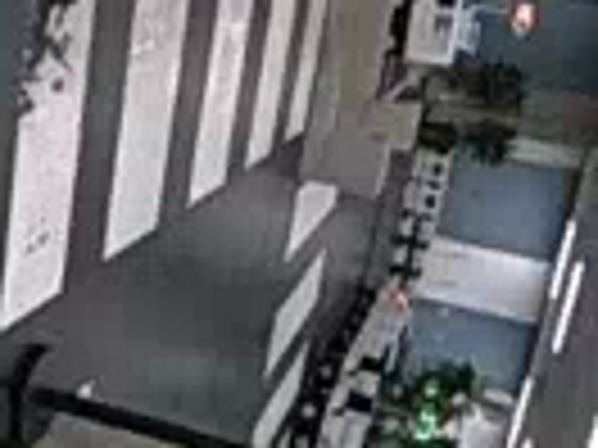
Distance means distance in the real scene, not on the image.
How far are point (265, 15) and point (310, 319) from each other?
4.42 meters

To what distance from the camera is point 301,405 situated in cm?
915.3

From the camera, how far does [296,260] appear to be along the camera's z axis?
7402mm

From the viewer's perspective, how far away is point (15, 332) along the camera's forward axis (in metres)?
2.76

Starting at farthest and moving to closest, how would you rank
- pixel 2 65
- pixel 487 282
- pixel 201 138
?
pixel 487 282 → pixel 201 138 → pixel 2 65

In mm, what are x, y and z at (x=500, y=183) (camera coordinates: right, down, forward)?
(2699, -563, 14239)

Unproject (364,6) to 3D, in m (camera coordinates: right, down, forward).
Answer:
(0.416, -1.491, 6.906)

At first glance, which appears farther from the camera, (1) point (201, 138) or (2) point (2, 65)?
(1) point (201, 138)

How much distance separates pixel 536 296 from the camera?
14.26 metres

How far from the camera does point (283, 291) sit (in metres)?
7.11

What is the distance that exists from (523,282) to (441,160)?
2036mm

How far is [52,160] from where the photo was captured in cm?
273.2

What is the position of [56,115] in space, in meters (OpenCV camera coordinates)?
(-0.682, -0.306, 2.689)

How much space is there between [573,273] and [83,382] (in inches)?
408.04

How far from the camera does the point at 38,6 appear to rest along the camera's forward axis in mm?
2439

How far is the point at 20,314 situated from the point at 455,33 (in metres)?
7.12

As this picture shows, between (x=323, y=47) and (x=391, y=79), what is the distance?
2.71 m

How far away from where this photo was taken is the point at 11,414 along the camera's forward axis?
2.84 metres

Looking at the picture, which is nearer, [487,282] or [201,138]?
[201,138]

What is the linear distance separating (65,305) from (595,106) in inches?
465.88

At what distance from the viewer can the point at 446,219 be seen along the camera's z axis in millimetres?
14459

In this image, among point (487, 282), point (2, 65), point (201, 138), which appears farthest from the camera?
point (487, 282)
